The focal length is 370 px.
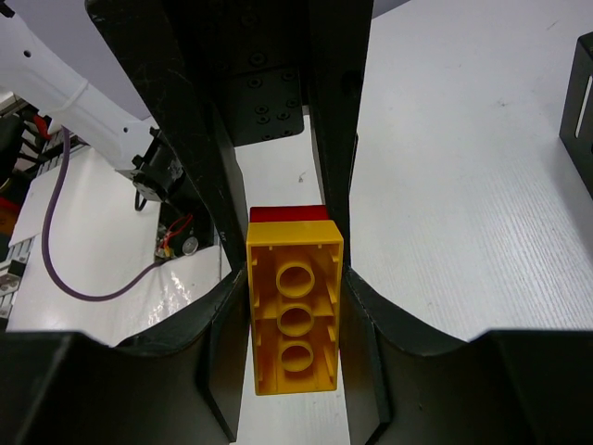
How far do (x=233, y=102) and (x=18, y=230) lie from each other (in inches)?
37.19

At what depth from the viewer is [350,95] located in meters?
0.13

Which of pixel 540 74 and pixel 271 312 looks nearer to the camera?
pixel 271 312

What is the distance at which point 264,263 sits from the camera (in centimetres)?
12.4

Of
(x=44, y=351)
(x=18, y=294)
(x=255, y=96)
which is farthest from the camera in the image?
(x=18, y=294)

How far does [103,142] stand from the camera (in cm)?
44.4

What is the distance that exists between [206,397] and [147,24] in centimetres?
10.2

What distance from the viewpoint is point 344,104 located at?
0.13 metres

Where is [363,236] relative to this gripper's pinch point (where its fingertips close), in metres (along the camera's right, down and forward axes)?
(0.086, -0.001, 0.298)

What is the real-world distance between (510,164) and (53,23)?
0.74m

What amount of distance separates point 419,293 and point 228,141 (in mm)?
302

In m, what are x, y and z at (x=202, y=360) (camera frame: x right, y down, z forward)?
(-0.018, 0.027, 0.070)

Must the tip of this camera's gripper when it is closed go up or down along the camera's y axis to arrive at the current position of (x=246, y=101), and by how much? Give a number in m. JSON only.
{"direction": "up", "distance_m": 0.073}

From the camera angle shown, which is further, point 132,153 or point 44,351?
point 132,153

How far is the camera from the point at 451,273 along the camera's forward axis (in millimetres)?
380

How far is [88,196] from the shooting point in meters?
0.79

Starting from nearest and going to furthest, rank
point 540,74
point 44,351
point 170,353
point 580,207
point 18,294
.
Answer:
point 44,351 < point 170,353 < point 580,207 < point 540,74 < point 18,294

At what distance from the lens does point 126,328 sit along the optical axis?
1.811 ft

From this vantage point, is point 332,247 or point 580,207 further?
point 580,207

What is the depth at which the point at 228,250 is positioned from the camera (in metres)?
0.15

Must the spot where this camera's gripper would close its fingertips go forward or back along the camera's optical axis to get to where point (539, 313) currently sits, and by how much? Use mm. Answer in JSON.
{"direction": "forward", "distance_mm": 180}

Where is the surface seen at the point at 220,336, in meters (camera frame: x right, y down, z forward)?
(-0.017, 0.027, 0.086)

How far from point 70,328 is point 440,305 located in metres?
0.59

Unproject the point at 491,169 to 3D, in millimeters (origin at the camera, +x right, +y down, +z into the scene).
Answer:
(226, -59, 413)

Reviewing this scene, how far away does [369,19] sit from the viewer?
114 mm

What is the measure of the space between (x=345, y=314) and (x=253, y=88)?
0.10m

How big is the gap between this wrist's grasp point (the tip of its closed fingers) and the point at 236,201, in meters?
0.04
